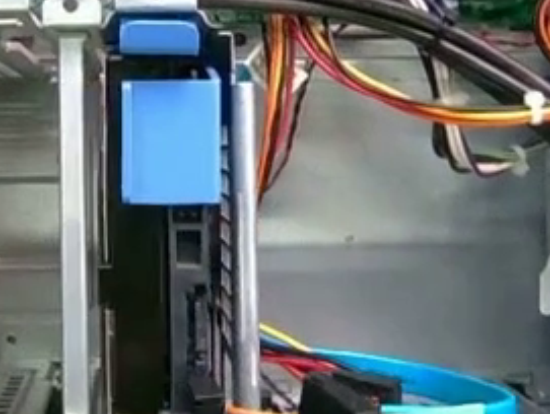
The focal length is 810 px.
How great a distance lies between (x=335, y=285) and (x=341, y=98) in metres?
0.076

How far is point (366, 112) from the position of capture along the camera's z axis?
0.336 m

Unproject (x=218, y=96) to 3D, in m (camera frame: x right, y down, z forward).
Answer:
(-0.012, -0.023, 0.169)

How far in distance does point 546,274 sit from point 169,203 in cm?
16.9

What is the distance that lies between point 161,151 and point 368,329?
0.195 meters

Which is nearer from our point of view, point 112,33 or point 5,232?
point 112,33

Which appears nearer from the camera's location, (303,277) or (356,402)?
(356,402)

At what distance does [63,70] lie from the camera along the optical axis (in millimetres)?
165

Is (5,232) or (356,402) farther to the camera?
(5,232)

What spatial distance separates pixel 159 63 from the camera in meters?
0.168

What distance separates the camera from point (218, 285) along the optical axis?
0.180 m

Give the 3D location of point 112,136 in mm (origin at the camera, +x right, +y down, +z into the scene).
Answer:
(-35, -15, 169)

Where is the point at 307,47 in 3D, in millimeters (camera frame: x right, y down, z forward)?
(10, -50, 251)

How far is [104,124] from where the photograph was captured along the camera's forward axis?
170 millimetres

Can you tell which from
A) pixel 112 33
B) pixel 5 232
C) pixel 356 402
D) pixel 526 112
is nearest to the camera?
pixel 356 402

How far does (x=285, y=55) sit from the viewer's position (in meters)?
0.255

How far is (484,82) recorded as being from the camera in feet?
0.847

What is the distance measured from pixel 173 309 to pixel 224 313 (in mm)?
13

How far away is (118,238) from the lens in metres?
0.170

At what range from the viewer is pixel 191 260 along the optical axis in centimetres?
17.6

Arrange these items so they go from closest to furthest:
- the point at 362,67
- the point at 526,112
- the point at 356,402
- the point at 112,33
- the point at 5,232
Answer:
1. the point at 356,402
2. the point at 112,33
3. the point at 526,112
4. the point at 5,232
5. the point at 362,67

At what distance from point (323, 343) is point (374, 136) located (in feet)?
0.285

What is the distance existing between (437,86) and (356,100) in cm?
6.6
